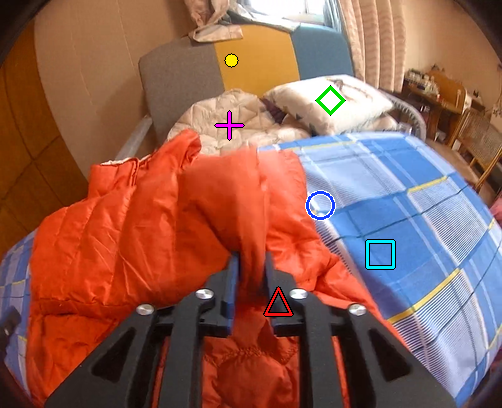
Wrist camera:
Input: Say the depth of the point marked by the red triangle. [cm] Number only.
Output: 7.5
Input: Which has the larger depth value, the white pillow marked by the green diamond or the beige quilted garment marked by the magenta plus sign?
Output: beige quilted garment
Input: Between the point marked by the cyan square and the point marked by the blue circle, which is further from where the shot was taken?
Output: point marked by the blue circle
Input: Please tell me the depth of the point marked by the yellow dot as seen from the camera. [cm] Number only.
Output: 68.6
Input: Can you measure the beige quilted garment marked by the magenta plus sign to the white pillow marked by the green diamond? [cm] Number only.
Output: 37.7
